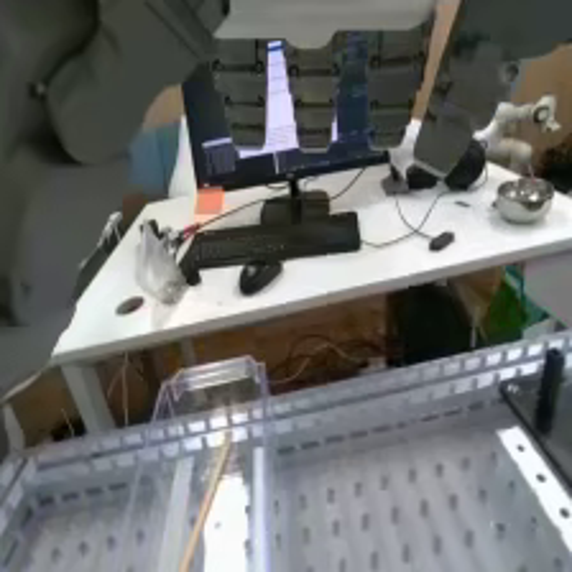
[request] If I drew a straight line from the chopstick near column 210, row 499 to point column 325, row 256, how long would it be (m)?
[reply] 0.538
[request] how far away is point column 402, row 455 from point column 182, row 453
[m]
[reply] 0.222
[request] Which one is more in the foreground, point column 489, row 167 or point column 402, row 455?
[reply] point column 402, row 455
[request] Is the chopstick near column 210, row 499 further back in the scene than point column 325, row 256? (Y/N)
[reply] N
